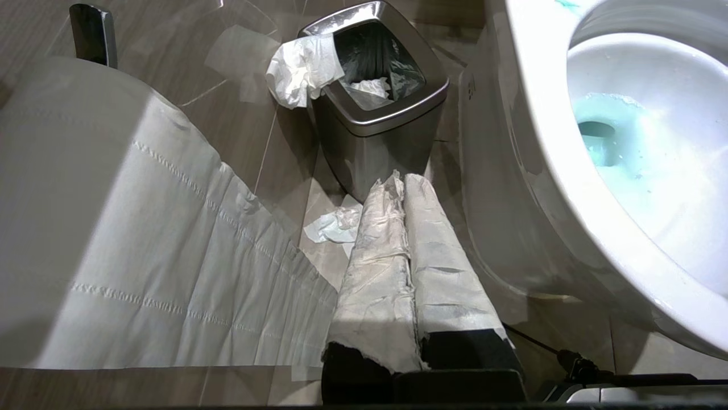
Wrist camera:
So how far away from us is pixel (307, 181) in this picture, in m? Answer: 0.826
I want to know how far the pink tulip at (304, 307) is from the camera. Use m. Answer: Not found.
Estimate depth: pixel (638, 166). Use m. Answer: 0.536
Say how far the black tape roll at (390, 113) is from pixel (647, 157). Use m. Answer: No black tape roll in this image.
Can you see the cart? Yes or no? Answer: No.
